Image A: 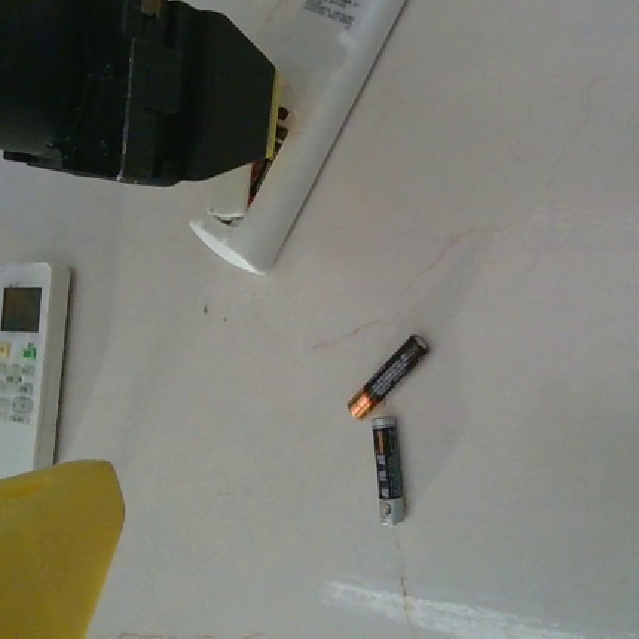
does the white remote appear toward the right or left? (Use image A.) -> left
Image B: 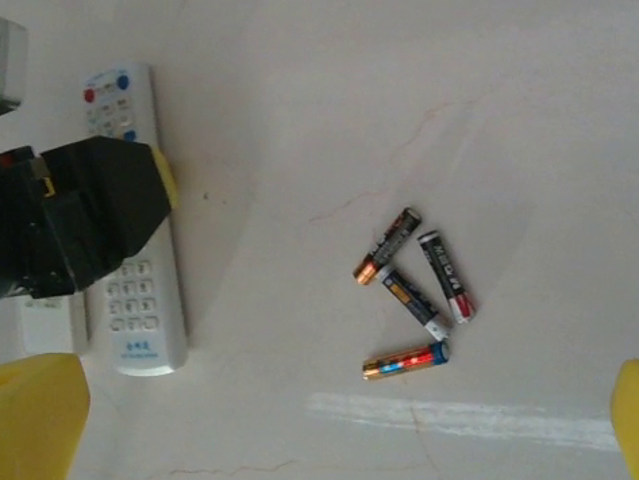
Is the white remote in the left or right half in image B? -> left
